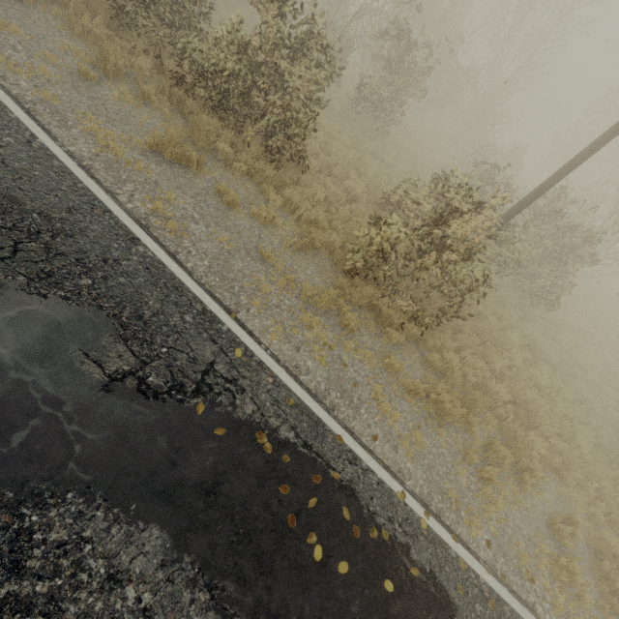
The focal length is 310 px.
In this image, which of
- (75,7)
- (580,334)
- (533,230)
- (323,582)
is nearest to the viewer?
(323,582)

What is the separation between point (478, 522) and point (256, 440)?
447 cm

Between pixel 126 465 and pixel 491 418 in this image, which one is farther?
pixel 491 418

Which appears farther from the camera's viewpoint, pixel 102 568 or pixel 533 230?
pixel 533 230

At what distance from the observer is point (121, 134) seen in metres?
6.29

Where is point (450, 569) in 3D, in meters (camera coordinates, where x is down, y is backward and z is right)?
(3.85, -4.59, 2.09)

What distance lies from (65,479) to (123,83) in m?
8.50

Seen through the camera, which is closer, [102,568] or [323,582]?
[102,568]

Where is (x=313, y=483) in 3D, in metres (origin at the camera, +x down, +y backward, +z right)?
(2.38, -4.24, 0.06)

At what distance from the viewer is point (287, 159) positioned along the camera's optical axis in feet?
26.7

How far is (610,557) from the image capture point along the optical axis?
6.60m

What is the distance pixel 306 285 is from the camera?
243 inches

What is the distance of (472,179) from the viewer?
12.7m

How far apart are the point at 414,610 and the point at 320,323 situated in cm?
435

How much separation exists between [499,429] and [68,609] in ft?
26.4

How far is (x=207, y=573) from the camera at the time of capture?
3154mm

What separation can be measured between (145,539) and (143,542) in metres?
0.03

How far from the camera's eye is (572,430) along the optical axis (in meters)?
8.91

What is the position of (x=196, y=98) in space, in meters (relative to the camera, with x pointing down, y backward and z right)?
(-6.04, -8.84, -3.22)

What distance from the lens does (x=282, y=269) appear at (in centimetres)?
660

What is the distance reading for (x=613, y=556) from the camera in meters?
6.74

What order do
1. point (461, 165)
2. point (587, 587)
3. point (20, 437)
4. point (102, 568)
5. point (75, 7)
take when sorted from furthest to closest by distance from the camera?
point (461, 165) → point (75, 7) → point (587, 587) → point (20, 437) → point (102, 568)

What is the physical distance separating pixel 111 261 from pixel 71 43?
21.8ft
